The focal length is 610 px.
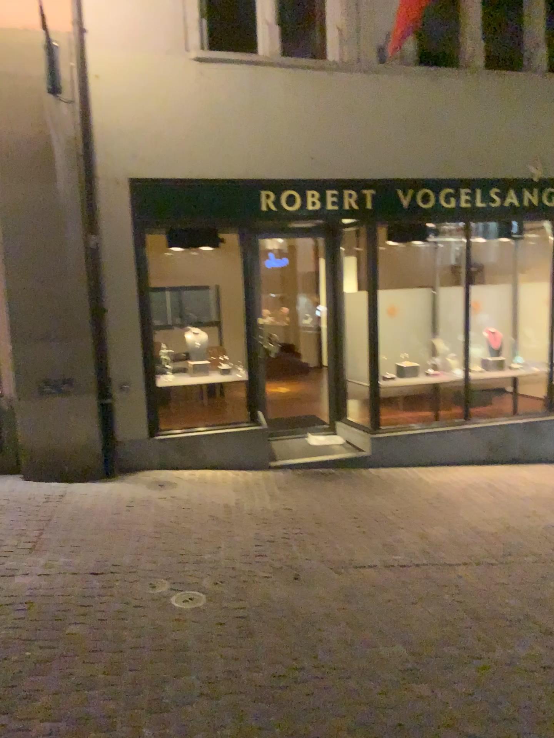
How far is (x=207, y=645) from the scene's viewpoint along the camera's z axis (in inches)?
116

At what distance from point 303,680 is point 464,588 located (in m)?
1.44

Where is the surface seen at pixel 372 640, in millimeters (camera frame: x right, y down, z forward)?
(486, 1407, 3090)

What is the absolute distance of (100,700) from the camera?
2496 mm

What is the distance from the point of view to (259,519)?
480cm

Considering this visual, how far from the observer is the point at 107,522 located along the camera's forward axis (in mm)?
4531

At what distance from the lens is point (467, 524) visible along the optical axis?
4.82 m

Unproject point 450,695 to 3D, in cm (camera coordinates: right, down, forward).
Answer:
(76, 145, 267)

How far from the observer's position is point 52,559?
3859 millimetres

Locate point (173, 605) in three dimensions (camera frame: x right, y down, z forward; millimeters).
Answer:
(-560, 1336, 3348)

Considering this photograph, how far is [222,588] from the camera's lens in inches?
142

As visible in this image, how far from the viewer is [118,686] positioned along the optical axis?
2598 millimetres

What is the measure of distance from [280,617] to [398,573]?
975 millimetres

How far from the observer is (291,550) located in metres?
4.21
